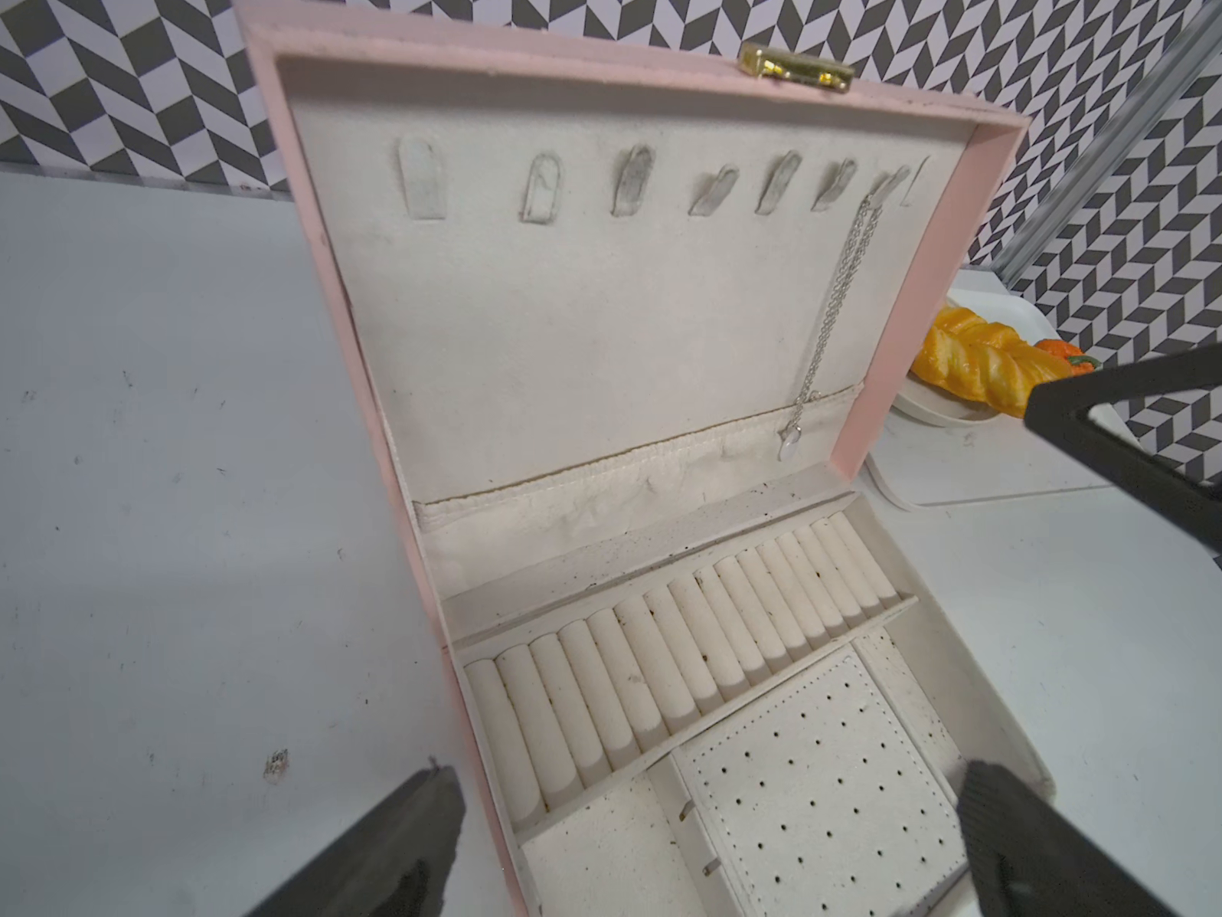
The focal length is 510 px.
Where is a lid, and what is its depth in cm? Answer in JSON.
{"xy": [558, 331], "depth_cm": 17.3}
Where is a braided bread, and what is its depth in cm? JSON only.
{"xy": [977, 359], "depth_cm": 46.9}
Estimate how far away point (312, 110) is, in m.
0.11
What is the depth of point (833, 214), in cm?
20.0
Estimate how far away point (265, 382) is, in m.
0.31
